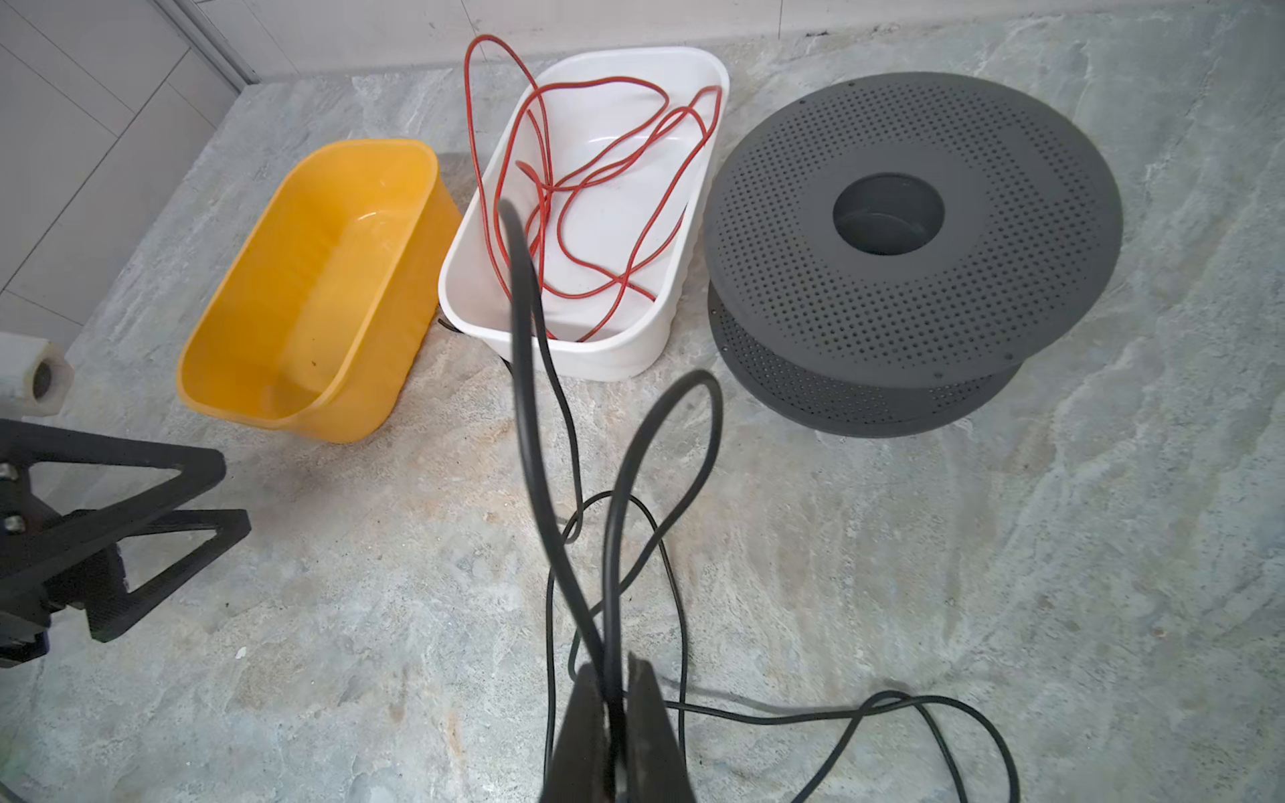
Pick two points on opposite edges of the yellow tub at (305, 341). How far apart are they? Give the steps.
Real size ≈ 17.2 cm
Edges: (243, 247), (426, 329)
Size in the image = √((426 − 243)² + (329 − 247)²) = 201 px
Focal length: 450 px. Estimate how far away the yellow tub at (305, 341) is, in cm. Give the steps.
Depth = focal length × real size / size in the image = 450 × 17.2 / 201 = 38.5 cm
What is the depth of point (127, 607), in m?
0.240
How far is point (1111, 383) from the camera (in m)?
0.253
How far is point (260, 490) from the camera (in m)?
0.366
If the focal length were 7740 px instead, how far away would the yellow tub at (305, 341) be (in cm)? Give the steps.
Depth = focal length × real size / size in the image = 7740 × 17.2 / 201 = 662.3 cm
